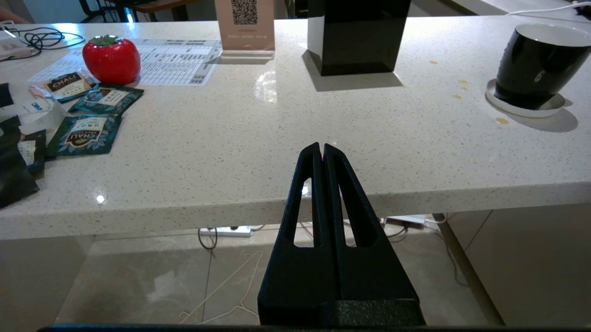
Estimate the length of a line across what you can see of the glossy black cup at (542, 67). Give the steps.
Physical size ≈ 12.0 cm
Edges: (532, 108), (554, 25)
Size in the image = √((554 - 532)² + (108 - 25)²) = 86 px
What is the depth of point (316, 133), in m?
0.401
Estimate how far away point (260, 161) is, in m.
0.359
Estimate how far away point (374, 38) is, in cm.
49.3
